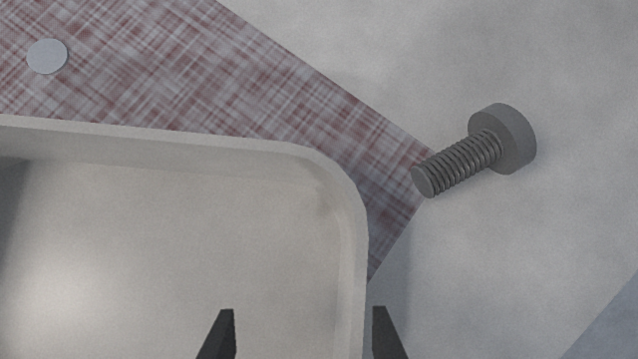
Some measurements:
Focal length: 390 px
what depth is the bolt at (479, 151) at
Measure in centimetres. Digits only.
20.2
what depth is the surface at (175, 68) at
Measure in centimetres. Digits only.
23.3
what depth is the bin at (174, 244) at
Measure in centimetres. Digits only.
20.8
